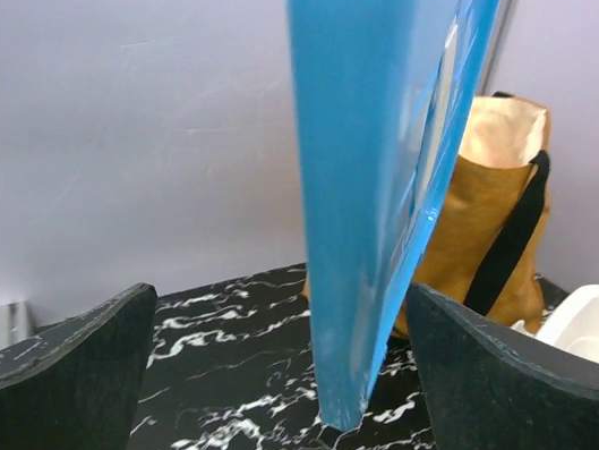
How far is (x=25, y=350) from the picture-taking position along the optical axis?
0.088 metres

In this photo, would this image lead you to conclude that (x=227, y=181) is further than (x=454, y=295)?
Yes

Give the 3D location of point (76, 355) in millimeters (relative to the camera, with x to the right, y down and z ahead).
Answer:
(-47, 27, 91)

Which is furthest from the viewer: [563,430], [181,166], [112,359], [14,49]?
[181,166]

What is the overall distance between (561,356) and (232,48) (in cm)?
53.2

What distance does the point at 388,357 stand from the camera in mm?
541

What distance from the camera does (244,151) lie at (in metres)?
0.614

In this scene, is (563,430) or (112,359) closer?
(563,430)

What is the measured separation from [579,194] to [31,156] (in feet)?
2.421

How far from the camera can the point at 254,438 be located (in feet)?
1.404

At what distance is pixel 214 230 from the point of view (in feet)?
2.138

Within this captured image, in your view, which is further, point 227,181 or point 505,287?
point 227,181

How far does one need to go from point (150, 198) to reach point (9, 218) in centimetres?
16.4

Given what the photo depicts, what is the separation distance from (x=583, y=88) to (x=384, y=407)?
517mm

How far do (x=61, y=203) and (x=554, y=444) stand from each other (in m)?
0.571

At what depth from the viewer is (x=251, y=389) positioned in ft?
1.573

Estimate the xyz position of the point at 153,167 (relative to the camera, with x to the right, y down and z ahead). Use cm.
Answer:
(-18.7, -7.4, 56.4)

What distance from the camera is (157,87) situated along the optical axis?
52.3 centimetres

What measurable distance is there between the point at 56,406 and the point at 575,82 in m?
0.746

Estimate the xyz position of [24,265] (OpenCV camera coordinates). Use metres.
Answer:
(-0.348, 0.051, 0.544)

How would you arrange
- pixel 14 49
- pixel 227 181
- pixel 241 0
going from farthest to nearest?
pixel 227 181
pixel 241 0
pixel 14 49

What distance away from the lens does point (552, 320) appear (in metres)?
0.347

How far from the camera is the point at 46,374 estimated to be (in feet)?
0.259
